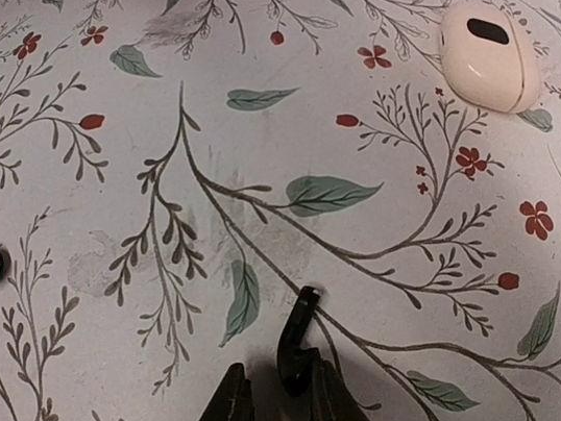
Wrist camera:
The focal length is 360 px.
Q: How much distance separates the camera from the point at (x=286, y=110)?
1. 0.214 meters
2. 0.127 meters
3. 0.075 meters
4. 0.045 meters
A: 2
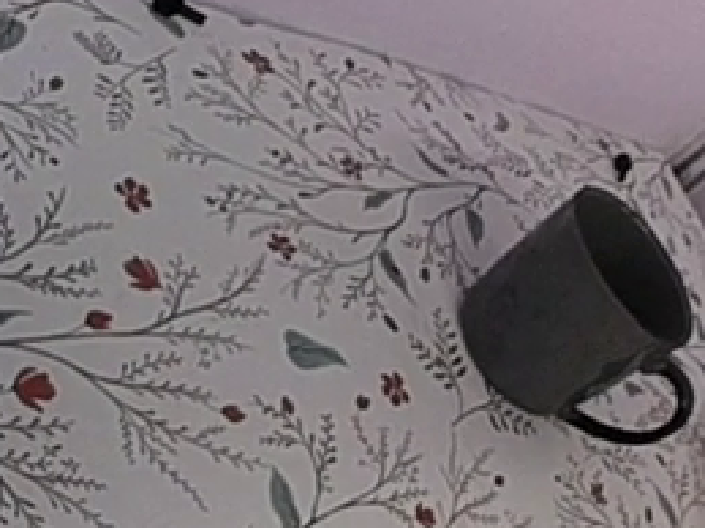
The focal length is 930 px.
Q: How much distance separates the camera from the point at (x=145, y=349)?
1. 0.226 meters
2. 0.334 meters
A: 2
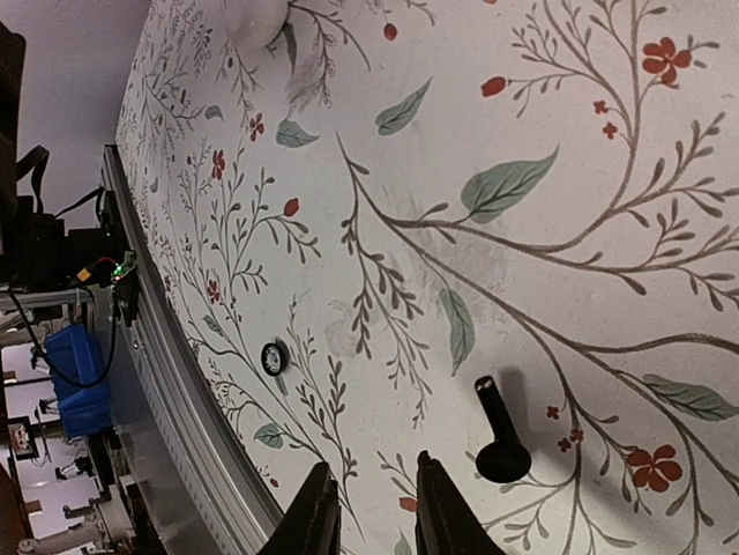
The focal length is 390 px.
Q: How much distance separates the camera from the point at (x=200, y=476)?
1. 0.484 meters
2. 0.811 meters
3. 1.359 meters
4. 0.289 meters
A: 4
